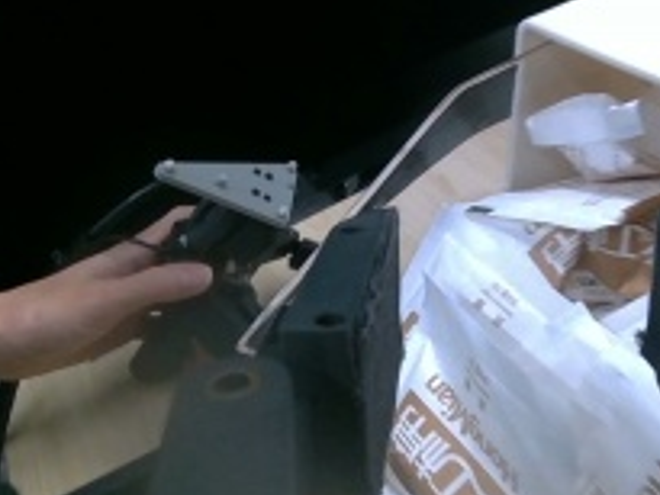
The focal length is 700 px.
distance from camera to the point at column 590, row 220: 6.5 in.
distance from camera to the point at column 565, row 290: 6.7 in.
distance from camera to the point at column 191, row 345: 18.4 in.
